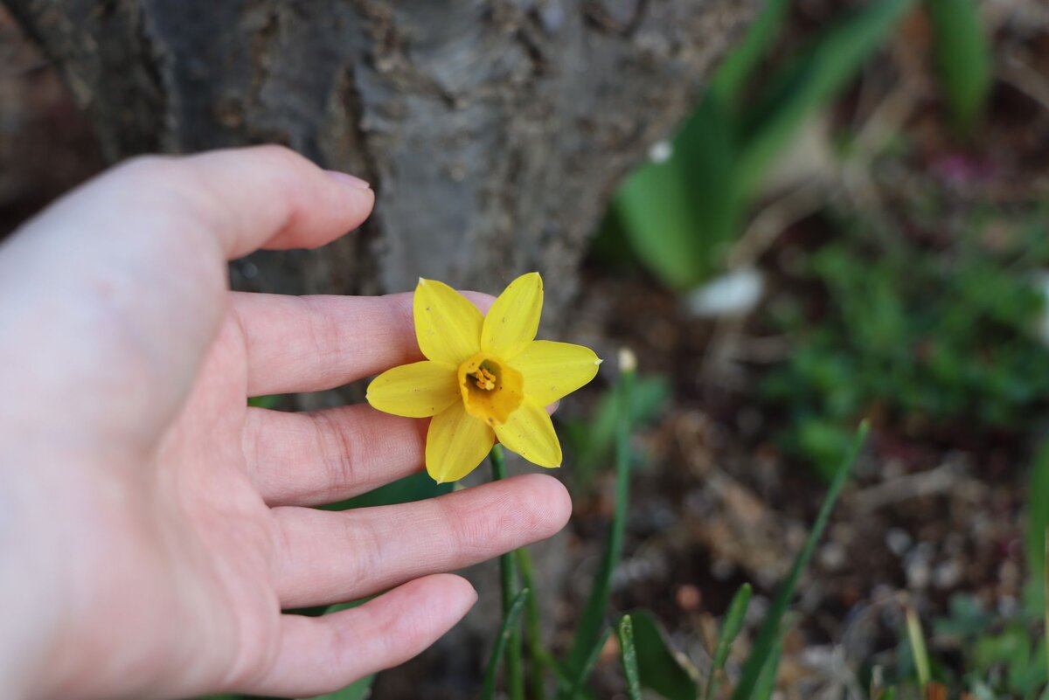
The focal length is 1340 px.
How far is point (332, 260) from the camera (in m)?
0.32
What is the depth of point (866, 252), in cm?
51.2
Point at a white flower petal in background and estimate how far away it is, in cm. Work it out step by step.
Location: (727, 294)
Endpoints: (685, 307), (764, 282)
Span in pixels = sqrt((764 - 685)^2 + (307 - 282)^2) = 83 px
Actual span ≈ 3.0 cm
Depth = focal length * actual span / span in pixels = 1340 * 3.0 / 83 = 48.4 cm
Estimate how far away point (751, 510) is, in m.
0.41
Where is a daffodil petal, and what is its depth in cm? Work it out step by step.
Location: (414, 389)
Endpoints: (366, 396), (457, 384)
Span in pixels = sqrt((457 - 366)^2 + (396 - 384)^2) = 92 px
Actual span ≈ 1.8 cm
Depth = focal length * actual span / span in pixels = 1340 * 1.8 / 92 = 26.2 cm
